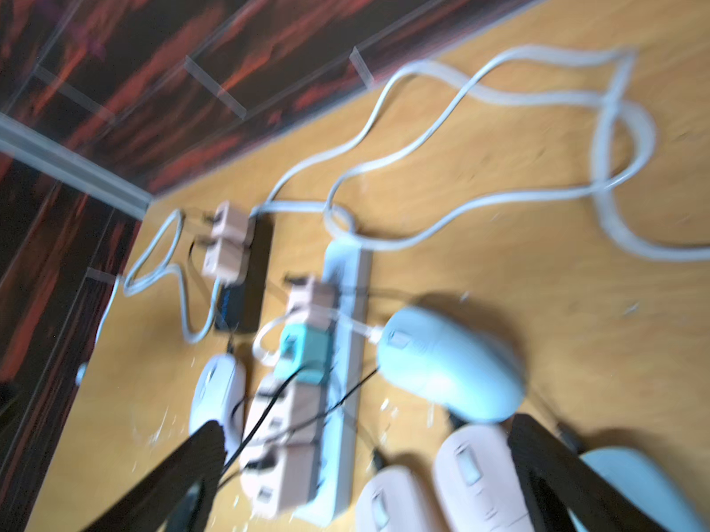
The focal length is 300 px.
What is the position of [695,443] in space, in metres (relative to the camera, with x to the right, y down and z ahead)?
(0.187, 0.091, 0.160)

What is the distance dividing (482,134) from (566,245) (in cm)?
13.8

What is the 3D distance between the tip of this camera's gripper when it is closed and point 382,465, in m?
0.18

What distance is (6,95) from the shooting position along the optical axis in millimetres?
538

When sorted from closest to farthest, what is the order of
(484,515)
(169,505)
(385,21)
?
(169,505) < (484,515) < (385,21)

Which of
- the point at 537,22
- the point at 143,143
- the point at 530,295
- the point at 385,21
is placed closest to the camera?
the point at 530,295

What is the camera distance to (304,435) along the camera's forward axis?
0.23 metres

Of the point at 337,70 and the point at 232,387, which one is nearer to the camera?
the point at 232,387

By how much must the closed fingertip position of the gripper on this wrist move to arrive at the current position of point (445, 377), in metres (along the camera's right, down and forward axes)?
(0.061, 0.023, 0.111)

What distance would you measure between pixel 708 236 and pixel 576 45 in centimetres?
20.5

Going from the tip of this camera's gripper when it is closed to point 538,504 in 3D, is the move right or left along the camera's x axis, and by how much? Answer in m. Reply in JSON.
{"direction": "right", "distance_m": 0.049}

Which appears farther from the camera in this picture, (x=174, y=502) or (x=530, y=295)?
(x=530, y=295)

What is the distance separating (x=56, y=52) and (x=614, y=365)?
0.76 m

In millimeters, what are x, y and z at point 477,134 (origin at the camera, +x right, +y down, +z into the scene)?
(128, -128, 306)

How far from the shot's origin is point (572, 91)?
26.6 centimetres

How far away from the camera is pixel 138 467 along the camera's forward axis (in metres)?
0.41

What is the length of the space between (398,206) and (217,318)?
26.5 cm

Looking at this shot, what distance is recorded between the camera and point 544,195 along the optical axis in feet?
0.81

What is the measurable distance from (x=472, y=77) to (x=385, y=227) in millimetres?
190

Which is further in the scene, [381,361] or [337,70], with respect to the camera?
[337,70]

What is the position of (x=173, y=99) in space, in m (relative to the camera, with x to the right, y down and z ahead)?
(-0.312, -0.267, 0.516)

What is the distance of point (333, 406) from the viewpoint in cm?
25.6

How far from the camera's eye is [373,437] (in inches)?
10.20

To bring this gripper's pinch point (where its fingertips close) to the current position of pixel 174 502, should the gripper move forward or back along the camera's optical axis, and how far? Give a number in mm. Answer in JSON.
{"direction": "back", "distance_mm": 17}

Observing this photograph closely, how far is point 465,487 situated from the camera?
18.7cm

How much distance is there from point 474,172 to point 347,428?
252mm

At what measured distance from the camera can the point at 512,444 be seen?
0.324 ft
